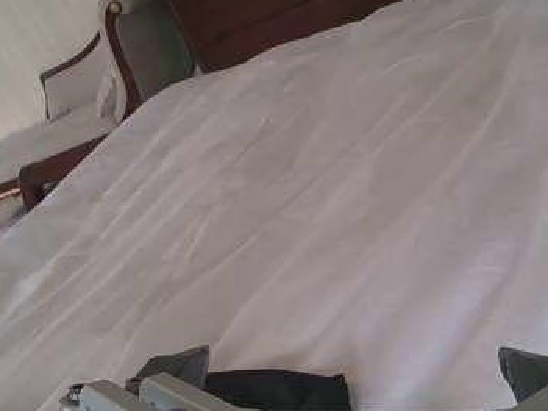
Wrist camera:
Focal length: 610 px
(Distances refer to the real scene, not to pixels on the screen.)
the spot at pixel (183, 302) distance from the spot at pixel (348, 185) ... 0.21m.
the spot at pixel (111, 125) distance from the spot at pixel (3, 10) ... 1.29m.
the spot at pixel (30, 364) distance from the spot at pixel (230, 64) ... 2.57m.
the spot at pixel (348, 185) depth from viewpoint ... 0.65m.
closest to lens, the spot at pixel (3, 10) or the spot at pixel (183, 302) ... The spot at pixel (183, 302).
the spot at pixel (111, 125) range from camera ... 3.08m.
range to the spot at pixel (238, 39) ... 3.01m.
